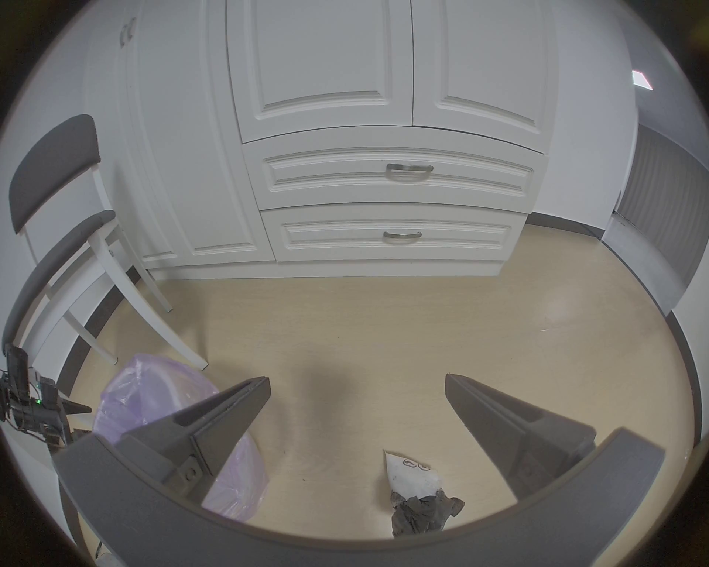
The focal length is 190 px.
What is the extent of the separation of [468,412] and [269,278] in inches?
28.10

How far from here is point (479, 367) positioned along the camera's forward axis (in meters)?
0.390

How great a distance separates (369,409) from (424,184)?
0.523 metres

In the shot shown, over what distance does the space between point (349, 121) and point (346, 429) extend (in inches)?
25.02

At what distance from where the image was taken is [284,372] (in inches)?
16.47

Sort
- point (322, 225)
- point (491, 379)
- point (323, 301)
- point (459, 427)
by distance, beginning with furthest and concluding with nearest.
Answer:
point (323, 301) → point (322, 225) → point (491, 379) → point (459, 427)

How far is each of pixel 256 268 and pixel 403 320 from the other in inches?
20.85

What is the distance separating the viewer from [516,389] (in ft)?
1.090

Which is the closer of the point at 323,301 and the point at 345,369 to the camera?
the point at 345,369

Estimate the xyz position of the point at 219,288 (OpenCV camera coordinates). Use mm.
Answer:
(-519, 17, 650)

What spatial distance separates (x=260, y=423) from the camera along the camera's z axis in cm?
33.0

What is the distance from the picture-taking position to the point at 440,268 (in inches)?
23.87

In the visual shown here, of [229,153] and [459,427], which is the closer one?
[459,427]

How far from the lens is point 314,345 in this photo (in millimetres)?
471

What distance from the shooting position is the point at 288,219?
19.85 inches

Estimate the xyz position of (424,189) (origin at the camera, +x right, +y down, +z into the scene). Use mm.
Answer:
(173, -231, 425)

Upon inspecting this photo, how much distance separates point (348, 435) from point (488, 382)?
1.095 ft

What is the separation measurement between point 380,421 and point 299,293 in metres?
0.436

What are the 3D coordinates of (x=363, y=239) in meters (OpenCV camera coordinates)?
(0.028, -0.128, 0.546)

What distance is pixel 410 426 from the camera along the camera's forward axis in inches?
12.46

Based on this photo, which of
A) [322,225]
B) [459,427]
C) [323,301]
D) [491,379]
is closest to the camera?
[459,427]

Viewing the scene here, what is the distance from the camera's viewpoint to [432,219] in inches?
19.04

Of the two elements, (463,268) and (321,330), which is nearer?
(321,330)
